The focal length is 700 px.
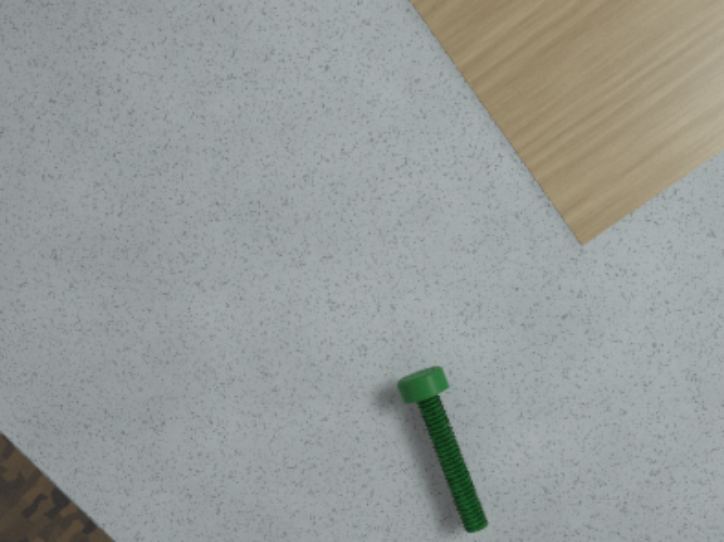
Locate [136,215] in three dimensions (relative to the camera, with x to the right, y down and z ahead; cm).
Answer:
(-11.1, -2.7, 34.4)

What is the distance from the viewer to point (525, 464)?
334mm

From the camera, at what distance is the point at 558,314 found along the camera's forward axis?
1.097ft

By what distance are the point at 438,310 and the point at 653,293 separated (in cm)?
10.0

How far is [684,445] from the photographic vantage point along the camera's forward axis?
0.33m

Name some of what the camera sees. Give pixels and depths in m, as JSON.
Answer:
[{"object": "bolt", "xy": [444, 442], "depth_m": 0.320}]

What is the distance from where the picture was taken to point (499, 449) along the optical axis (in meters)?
0.33

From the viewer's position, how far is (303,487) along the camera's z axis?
33.8 centimetres

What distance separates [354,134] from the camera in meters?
0.34

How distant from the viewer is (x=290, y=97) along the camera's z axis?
0.34m

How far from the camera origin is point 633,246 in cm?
33.4

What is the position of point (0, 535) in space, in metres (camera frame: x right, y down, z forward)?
(-0.581, 0.427, 1.090)
